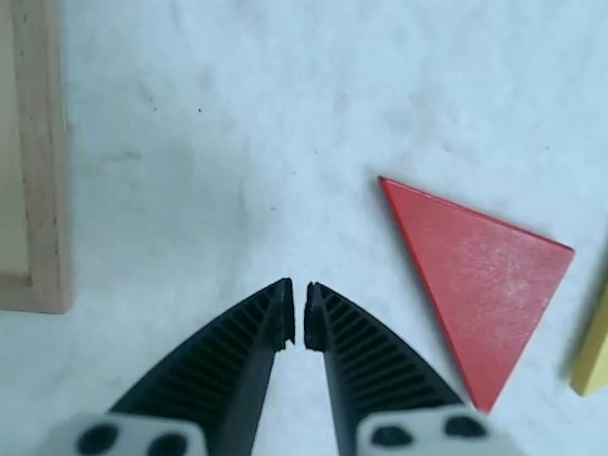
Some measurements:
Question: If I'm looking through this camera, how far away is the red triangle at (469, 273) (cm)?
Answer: The camera is 14 cm from the red triangle at (469, 273).

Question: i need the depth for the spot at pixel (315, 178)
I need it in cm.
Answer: About 14 cm.

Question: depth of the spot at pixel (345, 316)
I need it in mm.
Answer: Looks like 111 mm.

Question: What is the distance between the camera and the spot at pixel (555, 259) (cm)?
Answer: 14 cm from the camera.

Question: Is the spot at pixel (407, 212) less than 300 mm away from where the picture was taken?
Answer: yes

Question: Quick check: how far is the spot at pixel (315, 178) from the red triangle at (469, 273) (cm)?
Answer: It's about 6 cm.

